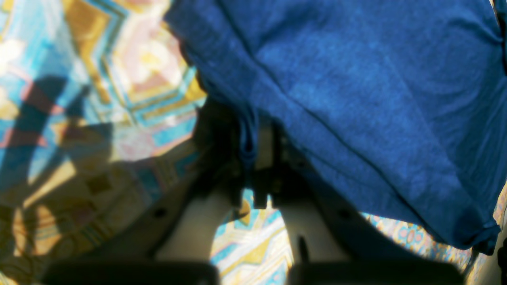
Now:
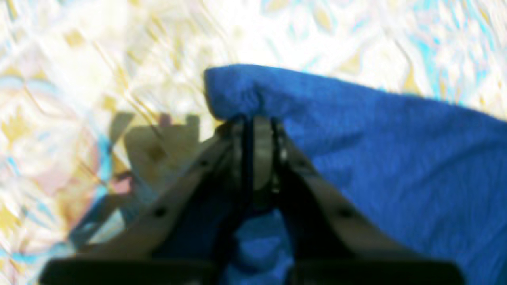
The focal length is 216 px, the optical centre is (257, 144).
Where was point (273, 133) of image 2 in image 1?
on the gripper
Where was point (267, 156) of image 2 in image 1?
moved
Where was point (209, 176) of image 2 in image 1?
on the gripper
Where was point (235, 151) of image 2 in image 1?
on the gripper
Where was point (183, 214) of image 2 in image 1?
on the gripper
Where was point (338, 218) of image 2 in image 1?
on the gripper
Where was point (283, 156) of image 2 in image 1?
on the gripper
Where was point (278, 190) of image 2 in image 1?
on the gripper
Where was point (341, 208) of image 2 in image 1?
on the gripper
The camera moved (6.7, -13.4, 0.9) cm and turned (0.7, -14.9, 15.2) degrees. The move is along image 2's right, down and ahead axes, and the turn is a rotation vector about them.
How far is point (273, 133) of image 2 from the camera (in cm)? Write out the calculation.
Same point in image 1: it moves with the camera, so can't triangulate
Depth by eye: about 10.2 cm
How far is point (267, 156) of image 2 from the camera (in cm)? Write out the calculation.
Same point in image 1: it moved, so can't triangulate
Depth by eye: about 9.6 cm
